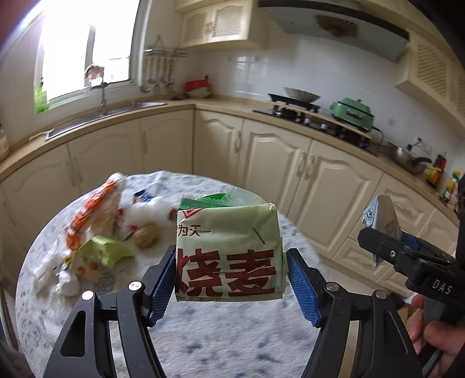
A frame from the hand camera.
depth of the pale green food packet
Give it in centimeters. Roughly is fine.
10 cm
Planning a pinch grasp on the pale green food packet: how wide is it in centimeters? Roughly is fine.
6 cm
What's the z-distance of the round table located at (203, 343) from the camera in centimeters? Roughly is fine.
18 cm
